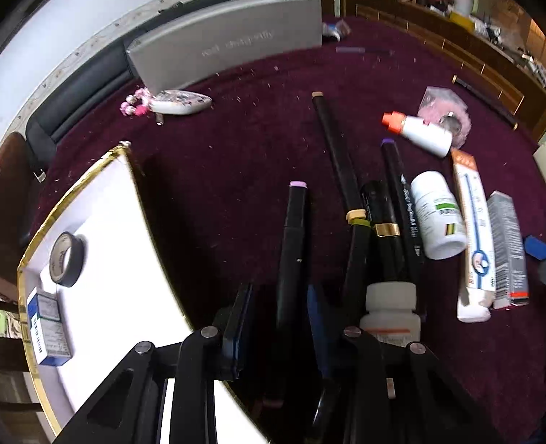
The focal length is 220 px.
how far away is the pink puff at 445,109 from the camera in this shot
14.9 centimeters from the camera.
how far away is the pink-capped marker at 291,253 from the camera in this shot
13.0 centimeters from the camera.
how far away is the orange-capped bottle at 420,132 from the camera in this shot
15.4 centimeters from the camera.
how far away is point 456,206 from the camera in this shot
11.3 centimeters from the camera.
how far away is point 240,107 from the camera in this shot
22.1 centimeters from the camera.
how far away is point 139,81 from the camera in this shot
33.7 centimeters from the camera.
